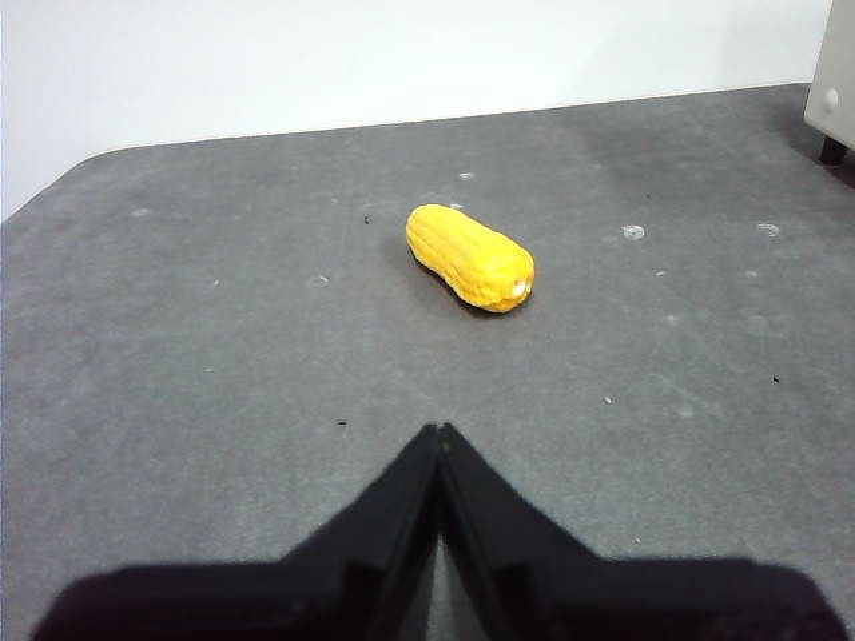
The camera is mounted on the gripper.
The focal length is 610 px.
the yellow squash at (488, 270) L-R distance from jaws: right: 0.03 meters
TCP advance needed to reach the yellow squash at (488, 270): 0.23 meters
